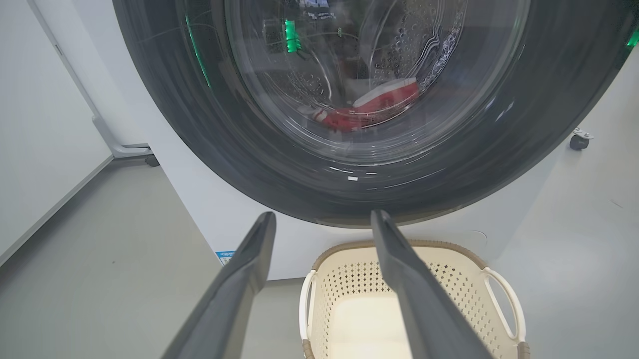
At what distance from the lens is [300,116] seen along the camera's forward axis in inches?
12.98

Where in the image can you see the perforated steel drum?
[399, 55]

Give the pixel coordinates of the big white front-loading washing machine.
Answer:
[199,209]

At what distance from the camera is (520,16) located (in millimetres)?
235

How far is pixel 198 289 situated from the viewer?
0.455 meters

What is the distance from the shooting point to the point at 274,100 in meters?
0.315

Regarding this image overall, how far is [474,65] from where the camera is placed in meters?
0.285

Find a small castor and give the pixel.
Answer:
[579, 141]

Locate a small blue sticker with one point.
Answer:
(225,256)

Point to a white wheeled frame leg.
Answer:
(118, 147)
